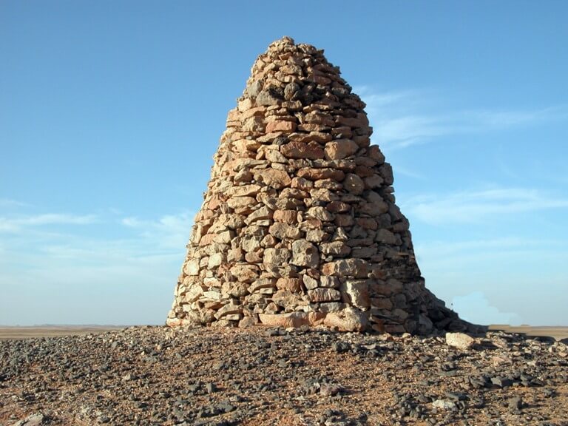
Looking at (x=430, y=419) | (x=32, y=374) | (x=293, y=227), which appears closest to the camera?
(x=430, y=419)

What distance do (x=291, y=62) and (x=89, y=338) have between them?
5206mm

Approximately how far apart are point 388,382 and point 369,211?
345 centimetres

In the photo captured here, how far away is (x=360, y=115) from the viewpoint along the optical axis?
33.9ft

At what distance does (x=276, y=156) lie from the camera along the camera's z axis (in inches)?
377

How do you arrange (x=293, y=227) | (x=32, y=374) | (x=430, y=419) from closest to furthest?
(x=430, y=419)
(x=32, y=374)
(x=293, y=227)

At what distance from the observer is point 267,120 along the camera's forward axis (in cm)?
995

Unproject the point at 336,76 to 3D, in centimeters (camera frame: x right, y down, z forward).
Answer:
(83, -218, 1051)

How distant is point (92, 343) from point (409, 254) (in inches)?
191

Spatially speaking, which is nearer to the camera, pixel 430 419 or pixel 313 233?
pixel 430 419

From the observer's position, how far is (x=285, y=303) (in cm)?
891

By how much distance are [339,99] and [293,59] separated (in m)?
0.95

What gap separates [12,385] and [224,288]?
306 cm

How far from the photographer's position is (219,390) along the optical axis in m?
6.64

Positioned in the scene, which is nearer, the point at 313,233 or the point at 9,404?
the point at 9,404

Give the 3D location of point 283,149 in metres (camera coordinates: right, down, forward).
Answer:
(-0.01, -0.93, 9.57)

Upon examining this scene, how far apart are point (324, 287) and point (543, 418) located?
11.7 ft

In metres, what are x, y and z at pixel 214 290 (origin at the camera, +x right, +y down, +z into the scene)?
(-1.00, 1.12, 9.52)

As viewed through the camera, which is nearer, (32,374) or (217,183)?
(32,374)

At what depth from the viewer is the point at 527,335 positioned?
10.8m

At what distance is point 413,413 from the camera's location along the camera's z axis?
5922 mm

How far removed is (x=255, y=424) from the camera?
230 inches

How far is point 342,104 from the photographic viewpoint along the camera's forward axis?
1027cm
